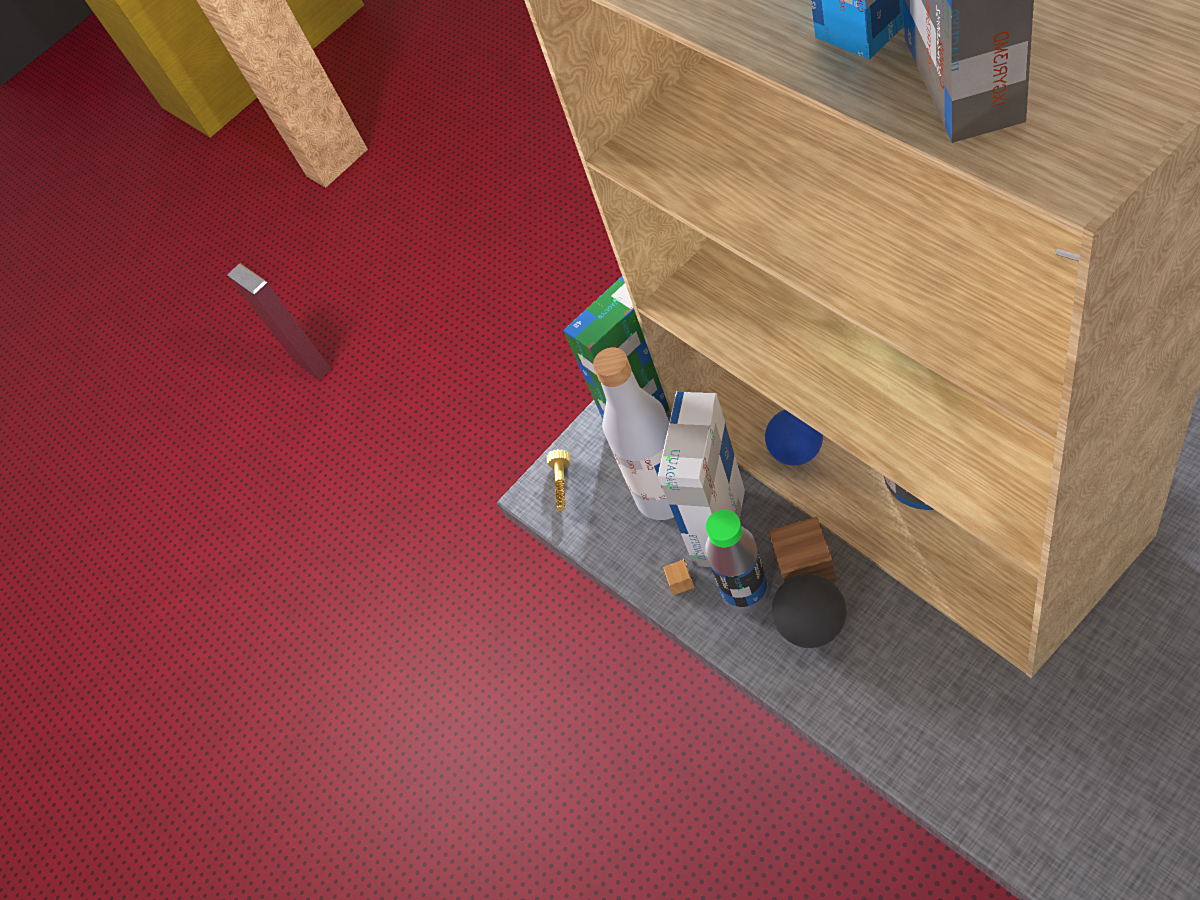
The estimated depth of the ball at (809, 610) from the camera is 1.04 m.
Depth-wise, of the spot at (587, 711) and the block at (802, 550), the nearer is the block at (802, 550).
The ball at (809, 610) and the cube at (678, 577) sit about 0.15 m from each other.
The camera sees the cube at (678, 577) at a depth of 1.13 m.
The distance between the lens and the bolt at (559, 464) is 1.24 m.
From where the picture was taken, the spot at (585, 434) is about 1.27 m away.
